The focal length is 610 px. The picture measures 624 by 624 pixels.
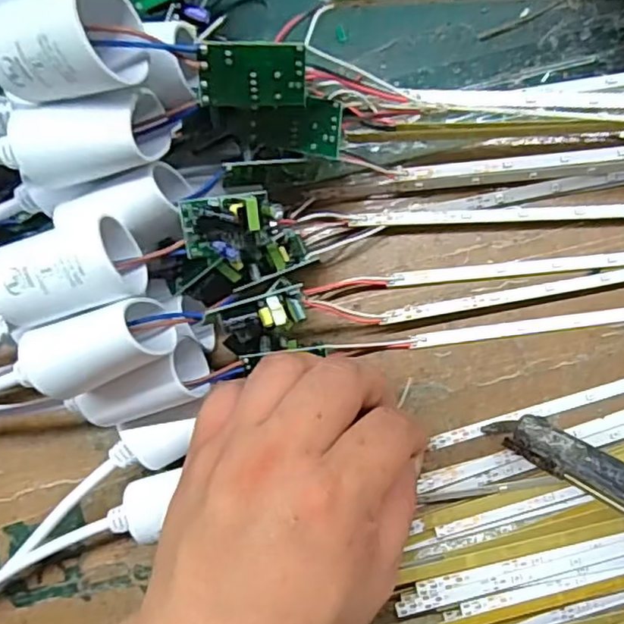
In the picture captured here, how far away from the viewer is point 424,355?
0.885 ft

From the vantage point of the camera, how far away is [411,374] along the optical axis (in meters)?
0.270

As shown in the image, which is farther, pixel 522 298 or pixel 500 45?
pixel 500 45

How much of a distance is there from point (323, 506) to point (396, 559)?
0.054 m

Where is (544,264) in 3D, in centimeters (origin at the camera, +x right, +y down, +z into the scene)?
(10.6, -2.1, 26.4)

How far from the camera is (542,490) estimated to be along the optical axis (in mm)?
243

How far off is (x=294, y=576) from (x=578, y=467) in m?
0.112

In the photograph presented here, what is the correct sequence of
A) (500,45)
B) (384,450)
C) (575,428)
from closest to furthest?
(384,450) → (575,428) → (500,45)

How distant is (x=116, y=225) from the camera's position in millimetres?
231

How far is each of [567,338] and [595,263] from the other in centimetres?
3.6

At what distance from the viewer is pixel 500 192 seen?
10.53 inches

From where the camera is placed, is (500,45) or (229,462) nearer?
(229,462)

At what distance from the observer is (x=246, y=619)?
187 millimetres

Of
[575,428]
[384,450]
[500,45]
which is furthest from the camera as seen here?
[500,45]

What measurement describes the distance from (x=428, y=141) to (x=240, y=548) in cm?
19.7

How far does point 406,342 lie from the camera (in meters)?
0.270

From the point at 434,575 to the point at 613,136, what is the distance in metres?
0.213

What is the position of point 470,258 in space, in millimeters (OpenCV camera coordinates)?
(74, -24, 273)

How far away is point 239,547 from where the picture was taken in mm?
191

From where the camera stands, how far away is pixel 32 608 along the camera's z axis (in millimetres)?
288

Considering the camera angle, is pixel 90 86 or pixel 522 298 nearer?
pixel 90 86

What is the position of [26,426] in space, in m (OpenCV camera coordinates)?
(-0.125, 0.054, 0.298)

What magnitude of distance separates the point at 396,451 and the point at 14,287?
0.135 metres
